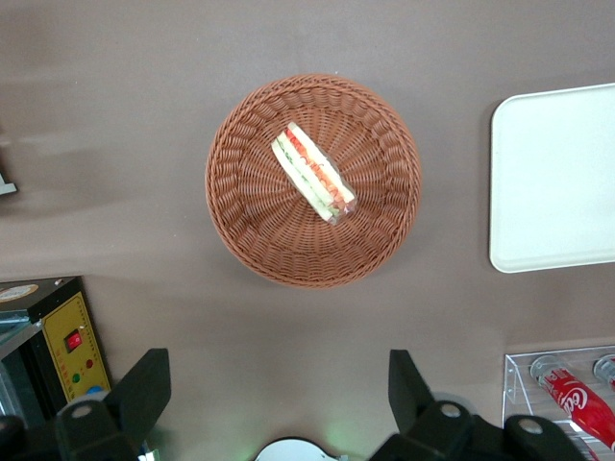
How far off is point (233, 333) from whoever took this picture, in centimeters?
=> Roughly 63.4 cm
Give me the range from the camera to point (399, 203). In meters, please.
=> Roughly 0.524 m
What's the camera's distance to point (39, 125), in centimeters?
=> Roughly 53.9 cm
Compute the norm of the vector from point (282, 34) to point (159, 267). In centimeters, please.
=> Roughly 39.6 cm
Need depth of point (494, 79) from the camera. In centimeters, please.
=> Roughly 51.2 cm
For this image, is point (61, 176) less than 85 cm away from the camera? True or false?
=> True
